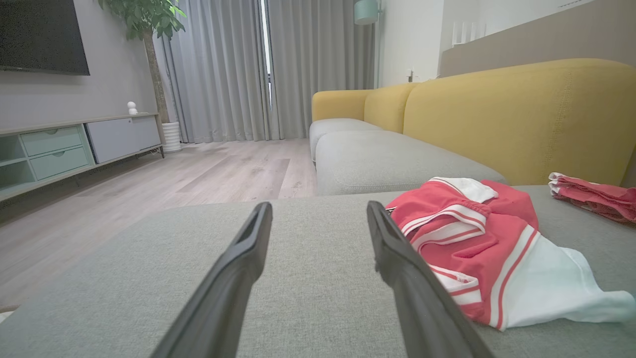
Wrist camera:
1. How far back from the lens is the garment seen at <477, 239>?
0.9 feet
2. When you look at this picture and think about how far things are from the camera, which would you say is nearer, the point at <395, 23> or the point at <312, 265>?
The point at <312, 265>
3. which of the point at <526, 235> and the point at <360, 93> does the camera see from farther away
The point at <360, 93>
4. Which object lies further away from the lens, the point at <555, 34> or the point at <227, 108>?
The point at <227, 108>
